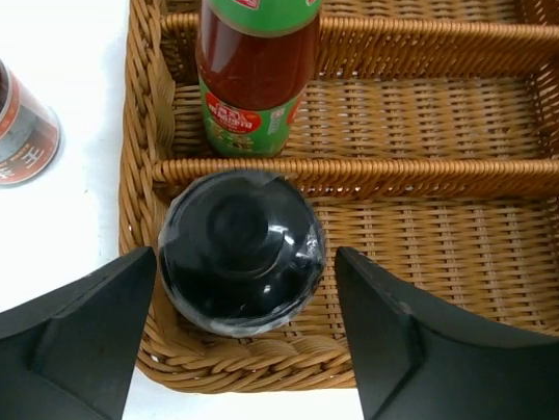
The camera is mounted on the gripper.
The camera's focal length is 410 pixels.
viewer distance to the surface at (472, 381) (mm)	58
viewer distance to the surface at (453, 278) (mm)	260
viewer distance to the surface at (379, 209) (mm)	263
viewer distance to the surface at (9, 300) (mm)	232
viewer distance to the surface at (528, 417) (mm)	52
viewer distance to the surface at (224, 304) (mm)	126
